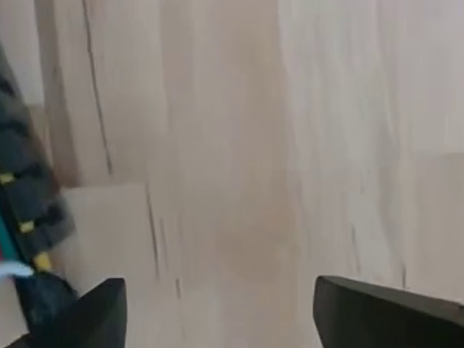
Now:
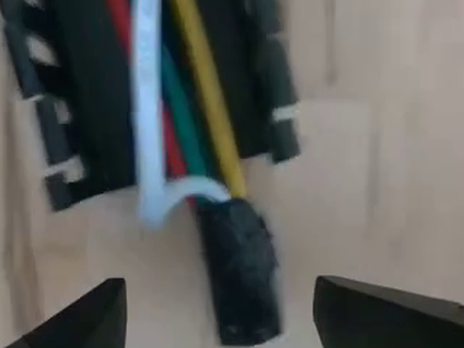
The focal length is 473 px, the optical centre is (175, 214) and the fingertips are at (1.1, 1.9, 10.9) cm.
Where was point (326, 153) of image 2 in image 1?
[113, 221]
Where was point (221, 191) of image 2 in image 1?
[27, 268]
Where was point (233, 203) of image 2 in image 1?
[37, 275]
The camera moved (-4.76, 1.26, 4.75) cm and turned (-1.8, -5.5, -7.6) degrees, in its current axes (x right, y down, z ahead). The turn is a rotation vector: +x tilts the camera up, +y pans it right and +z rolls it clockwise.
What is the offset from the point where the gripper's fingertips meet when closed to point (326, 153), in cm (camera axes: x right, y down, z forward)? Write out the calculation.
Match in image 1: (113, 221)
Lens distortion: small
With the camera's turn undone = (113, 221) rotated by (1.8, 5.5, 7.6) degrees = (159, 201)
Parallax in x = 159 − 326 = -167 px
Pixels from centre = 159 − 175 = -16 px
Depth = (focal length × move right − pixels from centre × move ahead) / parallax = (473 × (-4.76) − (-16) × 4.75) / (-167) = (-2251.48 − (-76)) / (-167) = -2175.48 / (-167) = 13.0 cm
Right of the camera = (x − centre x) × depth / focal length = (326 − 175) × 13.0 / 473 = 4.2 cm
Down from the camera = (y − centre y) × depth / focal length = (153 − 214) × 13.0 / 473 = -1.7 cm
Offset = (right, down, depth) − fingertips = (4.2, -1.7, 13.0) − (1.1, 1.9, 10.9) = (3.1, -3.6, 2.1) cm
Between the fingers? no
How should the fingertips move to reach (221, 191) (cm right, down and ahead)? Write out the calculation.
Match in image 1: (27, 268)
Lens distortion: small
With the camera's turn undone = (27, 268) rotated by (1.8, 5.5, 7.6) degrees = (71, 235)
Parallax in x = 71 − 221 = -150 px
Pixels from centre = 71 − 175 = -104 px
Depth = (focal length × move right − pixels from centre × move ahead) / parallax = (473 × (-4.76) − (-104) × 4.75) / (-150) = (-2251.48 − (-494)) / (-150) = -1757.48 / (-150) = 11.7 cm
Right of the camera = (x − centre x) × depth / focal length = (221 − 175) × 11.7 / 473 = 1.1 cm
Down from the camera = (y − centre y) × depth / focal length = (191 − 214) × 11.7 / 473 = -0.6 cm
Offset = (right, down, depth) − fingertips = (1.1, -0.6, 11.7) − (1.1, 1.9, 10.9) = (0.0, -2.5, 0.8) cm
Between the fingers? no
